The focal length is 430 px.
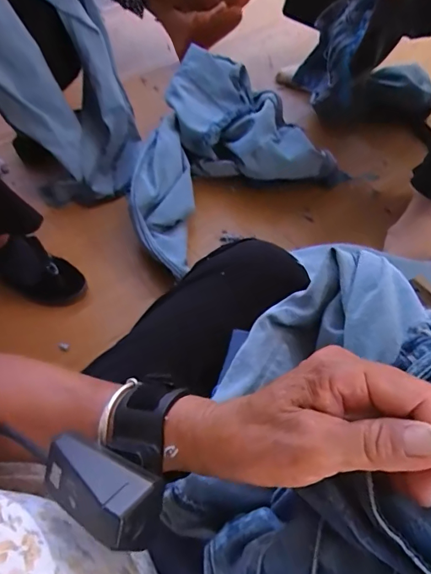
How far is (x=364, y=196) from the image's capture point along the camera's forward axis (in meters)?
1.01

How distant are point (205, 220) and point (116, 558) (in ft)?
2.83

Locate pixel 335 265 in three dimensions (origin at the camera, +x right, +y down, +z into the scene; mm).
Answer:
(101, -18, 357)

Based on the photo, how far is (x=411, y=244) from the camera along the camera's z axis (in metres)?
0.94

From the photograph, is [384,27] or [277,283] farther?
[384,27]

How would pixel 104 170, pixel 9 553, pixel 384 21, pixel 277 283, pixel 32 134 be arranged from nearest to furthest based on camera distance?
pixel 9 553 < pixel 277 283 < pixel 384 21 < pixel 32 134 < pixel 104 170

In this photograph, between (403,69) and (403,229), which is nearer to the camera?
(403,229)

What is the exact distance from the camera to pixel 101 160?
115.5 cm

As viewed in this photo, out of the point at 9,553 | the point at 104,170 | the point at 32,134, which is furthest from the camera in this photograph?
the point at 104,170

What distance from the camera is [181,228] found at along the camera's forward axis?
3.091ft

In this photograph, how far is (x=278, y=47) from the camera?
1.61m

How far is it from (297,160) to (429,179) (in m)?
0.32

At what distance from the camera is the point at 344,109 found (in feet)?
3.78

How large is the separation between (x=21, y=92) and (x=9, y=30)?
0.384 feet

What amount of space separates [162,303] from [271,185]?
27.06 inches

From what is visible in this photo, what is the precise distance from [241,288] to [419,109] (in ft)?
3.21

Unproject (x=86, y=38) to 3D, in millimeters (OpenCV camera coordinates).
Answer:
(-290, -559, 961)

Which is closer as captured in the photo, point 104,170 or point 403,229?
point 403,229

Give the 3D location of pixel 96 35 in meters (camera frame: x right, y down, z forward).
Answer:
(-0.270, -0.571, 0.970)

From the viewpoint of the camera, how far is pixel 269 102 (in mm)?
1026

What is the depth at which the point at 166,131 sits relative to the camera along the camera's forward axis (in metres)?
1.05

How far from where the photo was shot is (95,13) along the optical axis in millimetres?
940

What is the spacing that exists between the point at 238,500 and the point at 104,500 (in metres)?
0.14
